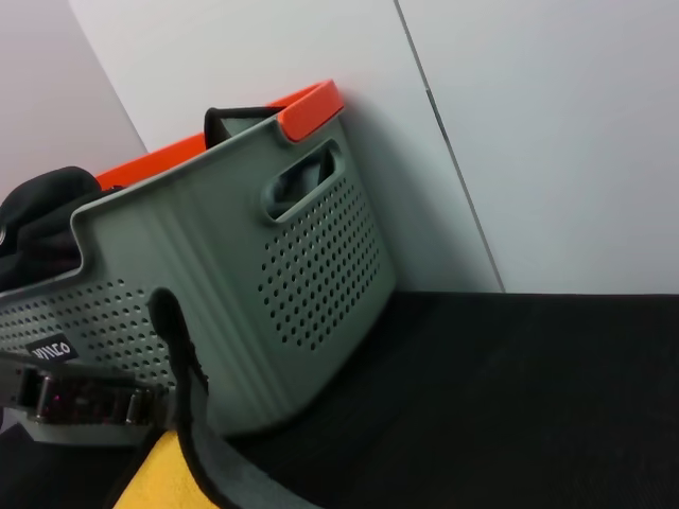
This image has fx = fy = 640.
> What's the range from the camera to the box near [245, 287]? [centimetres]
About 41 cm.
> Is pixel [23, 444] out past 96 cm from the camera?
Nope.
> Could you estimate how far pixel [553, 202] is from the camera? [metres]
It's roughly 0.46 m from the lens.
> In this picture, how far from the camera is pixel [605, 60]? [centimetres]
About 39 cm.
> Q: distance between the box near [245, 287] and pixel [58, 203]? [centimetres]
Approximately 19 cm.
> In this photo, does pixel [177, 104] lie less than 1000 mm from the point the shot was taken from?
Yep.
